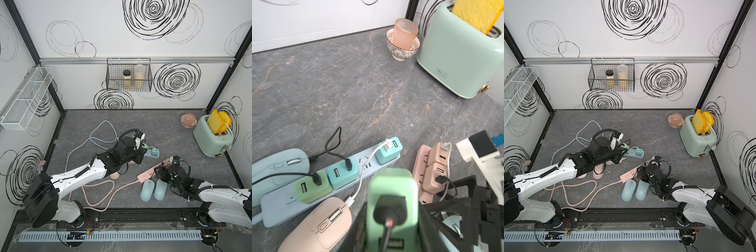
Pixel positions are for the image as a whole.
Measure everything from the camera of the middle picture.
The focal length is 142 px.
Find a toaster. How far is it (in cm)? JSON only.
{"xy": [459, 59], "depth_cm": 38.7}
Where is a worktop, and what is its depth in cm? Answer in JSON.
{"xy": [321, 87], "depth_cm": 36.5}
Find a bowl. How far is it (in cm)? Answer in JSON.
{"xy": [400, 54], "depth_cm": 44.6}
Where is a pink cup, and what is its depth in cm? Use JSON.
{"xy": [405, 32], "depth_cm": 41.5}
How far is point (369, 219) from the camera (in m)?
0.07
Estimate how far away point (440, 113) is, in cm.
41.4
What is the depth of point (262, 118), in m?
0.29
